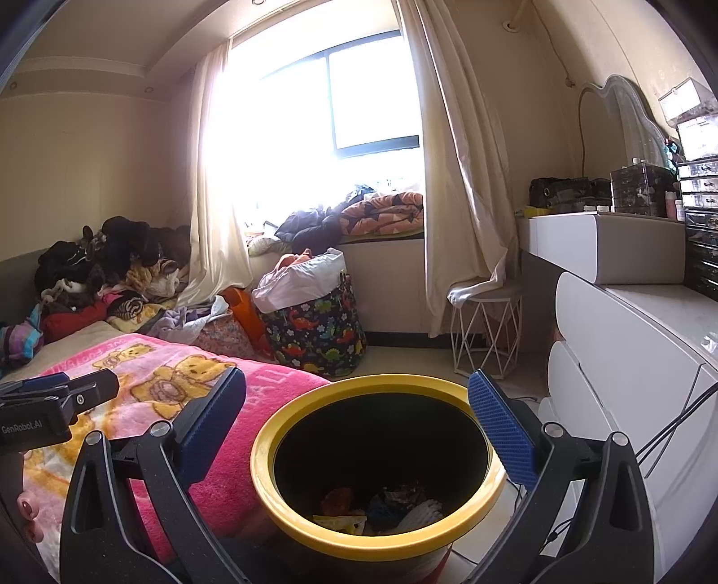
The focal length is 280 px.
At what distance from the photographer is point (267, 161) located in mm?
2413

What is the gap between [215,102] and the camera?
5.302 ft

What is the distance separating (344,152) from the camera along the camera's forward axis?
2171mm

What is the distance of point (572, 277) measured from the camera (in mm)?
514

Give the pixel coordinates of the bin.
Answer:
(376, 539)

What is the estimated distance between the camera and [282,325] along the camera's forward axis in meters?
1.33

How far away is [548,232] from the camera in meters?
0.69

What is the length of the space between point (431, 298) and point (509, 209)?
0.58 meters

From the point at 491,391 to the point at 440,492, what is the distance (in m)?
0.36

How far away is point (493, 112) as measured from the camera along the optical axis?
3.406 ft

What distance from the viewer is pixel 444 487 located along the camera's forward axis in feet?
1.07

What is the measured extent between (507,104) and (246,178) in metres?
2.06

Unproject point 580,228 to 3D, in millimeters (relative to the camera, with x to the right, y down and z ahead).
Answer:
(484, -143, 438)

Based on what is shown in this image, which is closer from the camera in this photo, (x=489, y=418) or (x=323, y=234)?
(x=489, y=418)

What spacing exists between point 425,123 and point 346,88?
1443mm

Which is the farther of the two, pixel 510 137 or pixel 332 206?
pixel 332 206

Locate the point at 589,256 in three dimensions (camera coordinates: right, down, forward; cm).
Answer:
(47.2, -7.7, 40.7)
